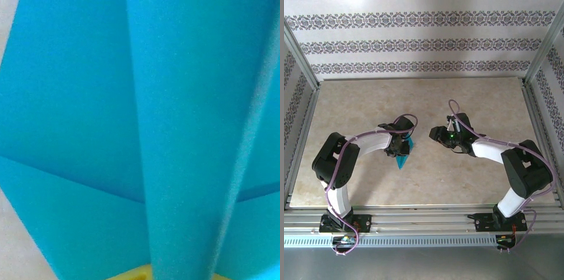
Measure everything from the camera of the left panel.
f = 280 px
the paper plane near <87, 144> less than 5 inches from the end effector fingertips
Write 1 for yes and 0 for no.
1

